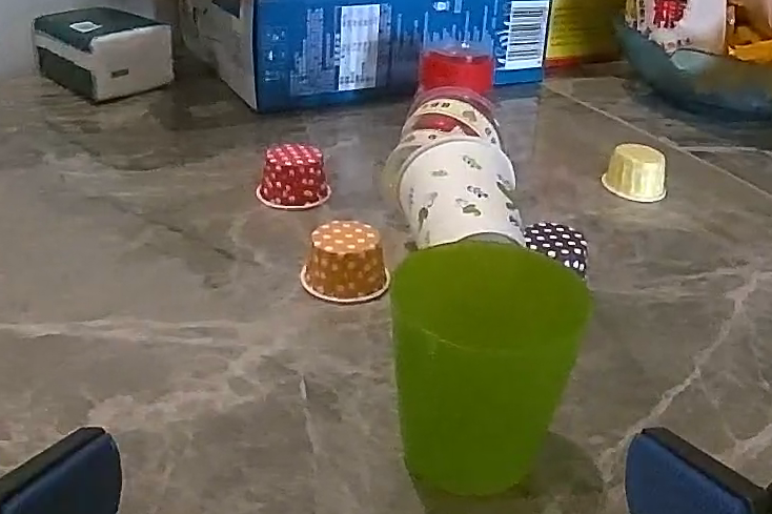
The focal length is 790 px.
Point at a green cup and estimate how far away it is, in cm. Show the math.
Pixel: (490, 319)
Opposite edges: (491, 241), (491, 494)
Span in the image = 494 - 241 = 253 px
Actual span ≈ 10.0 cm
Distance from the camera = focal length · actual span / span in the image = 790 · 10.0 / 253 = 31.2 cm
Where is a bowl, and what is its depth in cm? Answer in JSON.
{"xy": [701, 81], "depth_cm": 66.6}
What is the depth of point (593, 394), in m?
0.36
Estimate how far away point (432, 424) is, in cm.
28.2
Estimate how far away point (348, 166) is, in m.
0.57
